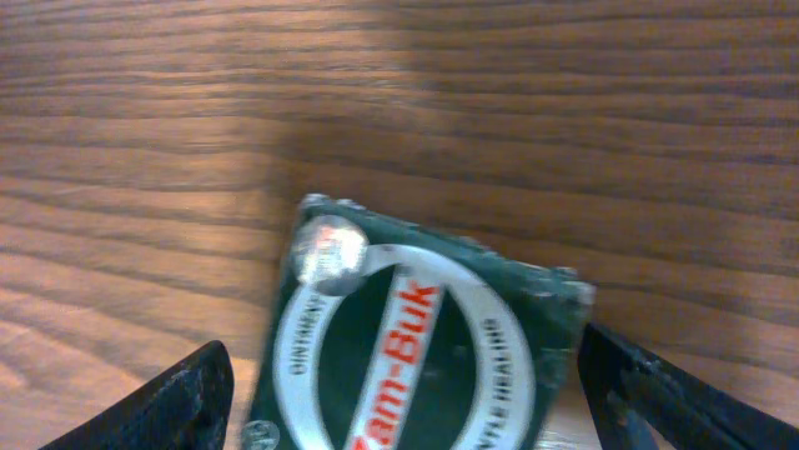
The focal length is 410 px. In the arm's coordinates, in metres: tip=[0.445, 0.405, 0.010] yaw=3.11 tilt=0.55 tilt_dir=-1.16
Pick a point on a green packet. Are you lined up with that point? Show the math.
Green packet: pixel (426, 330)
Spot straight below the gripper: (394, 372)
Error right in the picture: about 0.010 m
Error up in the picture: about 0.012 m
Picture right, in the arm's axes = (cos(yaw), sin(yaw)) = (cos(3.11), sin(3.11)) = (-1.000, 0.032)
Picture up, in the arm's axes = (-sin(yaw), cos(yaw)) = (-0.032, -1.000)
Move = error right * picture right + error up * picture up = 0.010 * (-1.000, 0.032) + 0.012 * (-0.032, -1.000) = (-0.010, -0.012) m
New position = tip + move = (0.445, 0.405) + (-0.010, -0.012) = (0.435, 0.393) m
Length of the move = sqrt((-0.010)^2 + (-0.012)^2) = 0.016 m
Lined up (within 0.02 m)? 0.016 < 0.02, so yes
